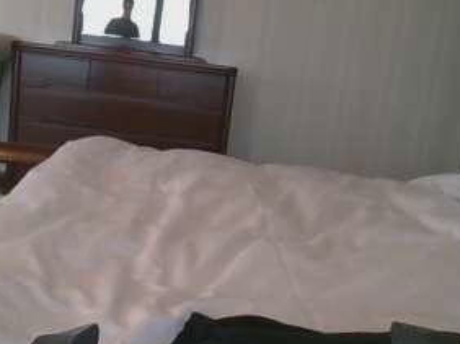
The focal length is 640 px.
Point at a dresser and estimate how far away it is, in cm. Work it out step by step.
Position in the image: (75, 92)
Endpoints: (12, 93), (231, 102)
Apparent span = √((231 − 12)² + (102 − 93)²) = 219 px
True span ≈ 111.7 cm
Distance from the camera = focal length × true span / apparent span = 640 × 111.7 / 219 = 326.4 cm
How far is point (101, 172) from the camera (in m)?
1.470
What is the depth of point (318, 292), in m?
0.829
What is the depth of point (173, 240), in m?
0.983
